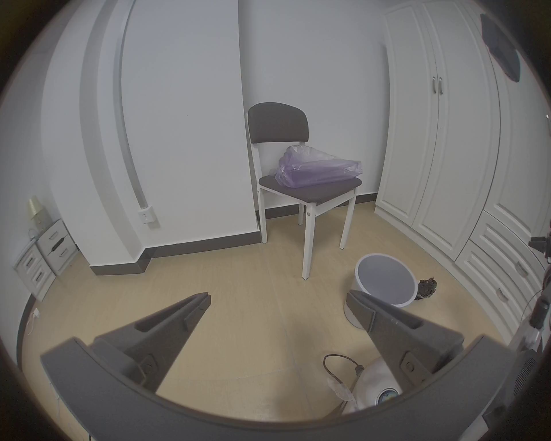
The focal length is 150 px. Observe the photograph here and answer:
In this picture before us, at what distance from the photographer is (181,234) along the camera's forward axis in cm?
82.4

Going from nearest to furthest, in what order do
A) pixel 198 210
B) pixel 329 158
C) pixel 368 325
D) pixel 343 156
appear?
pixel 368 325
pixel 329 158
pixel 198 210
pixel 343 156

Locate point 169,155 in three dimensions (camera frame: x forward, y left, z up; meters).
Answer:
(0.604, 0.522, 0.323)

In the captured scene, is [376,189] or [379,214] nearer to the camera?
[379,214]

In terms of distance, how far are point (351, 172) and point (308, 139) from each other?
38.2 centimetres

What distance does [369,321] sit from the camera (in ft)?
0.200

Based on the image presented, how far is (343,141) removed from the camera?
1.034 meters

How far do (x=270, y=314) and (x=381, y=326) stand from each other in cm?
61.5

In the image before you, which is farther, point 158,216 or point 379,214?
point 379,214

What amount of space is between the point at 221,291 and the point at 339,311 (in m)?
0.550

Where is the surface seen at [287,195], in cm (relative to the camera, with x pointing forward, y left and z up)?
(56.4, -5.0, 9.8)

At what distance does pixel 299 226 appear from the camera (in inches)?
43.72

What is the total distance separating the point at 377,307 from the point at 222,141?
780 mm

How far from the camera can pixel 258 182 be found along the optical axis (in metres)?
0.718

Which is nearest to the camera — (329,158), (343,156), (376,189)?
(329,158)

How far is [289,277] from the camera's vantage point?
0.725 m

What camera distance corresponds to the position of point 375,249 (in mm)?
829

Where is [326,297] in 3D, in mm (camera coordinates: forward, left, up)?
(606, -233, -347)

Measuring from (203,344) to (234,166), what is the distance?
81.0 centimetres

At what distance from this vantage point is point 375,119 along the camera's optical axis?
969 millimetres

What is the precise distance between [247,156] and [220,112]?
0.829ft

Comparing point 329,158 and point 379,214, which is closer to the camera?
point 329,158

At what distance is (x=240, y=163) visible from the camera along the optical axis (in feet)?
2.334
